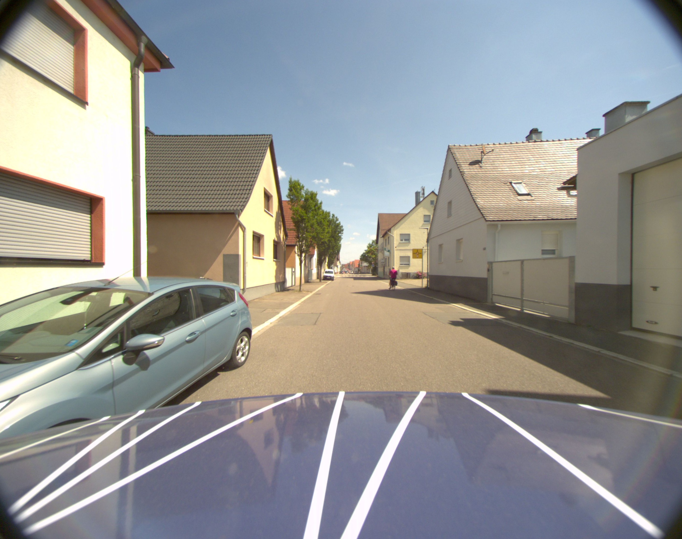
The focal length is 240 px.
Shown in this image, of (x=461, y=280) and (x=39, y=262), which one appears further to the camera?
(x=461, y=280)

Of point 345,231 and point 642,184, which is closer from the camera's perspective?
point 642,184

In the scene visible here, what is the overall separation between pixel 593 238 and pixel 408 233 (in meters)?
32.2

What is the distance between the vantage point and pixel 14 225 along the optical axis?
3438 millimetres

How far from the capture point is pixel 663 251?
497 centimetres

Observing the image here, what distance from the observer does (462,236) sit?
44.0ft

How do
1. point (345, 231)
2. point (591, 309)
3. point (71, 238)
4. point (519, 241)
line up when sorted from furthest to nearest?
point (345, 231) → point (519, 241) → point (591, 309) → point (71, 238)

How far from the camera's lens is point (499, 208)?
11.4 metres

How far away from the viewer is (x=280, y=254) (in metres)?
17.1

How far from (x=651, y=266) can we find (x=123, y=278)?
11.2 meters

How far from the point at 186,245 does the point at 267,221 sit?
482 centimetres

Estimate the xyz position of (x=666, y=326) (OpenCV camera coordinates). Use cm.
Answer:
(669, 112, 494)

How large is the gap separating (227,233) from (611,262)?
12.3 meters

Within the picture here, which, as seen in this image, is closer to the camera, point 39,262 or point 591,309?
point 39,262

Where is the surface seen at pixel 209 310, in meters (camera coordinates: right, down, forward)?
(-2.11, 0.62, 3.81)

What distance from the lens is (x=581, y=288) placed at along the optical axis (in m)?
6.38

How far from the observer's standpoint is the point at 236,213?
992 centimetres

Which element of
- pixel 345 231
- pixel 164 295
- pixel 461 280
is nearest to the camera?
pixel 164 295

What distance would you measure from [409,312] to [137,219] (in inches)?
350

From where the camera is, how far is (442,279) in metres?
16.4

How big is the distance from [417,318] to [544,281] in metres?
4.18

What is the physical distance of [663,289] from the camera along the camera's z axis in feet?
16.4

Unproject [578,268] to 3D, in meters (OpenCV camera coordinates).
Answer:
(6.37, -0.11, 6.46)
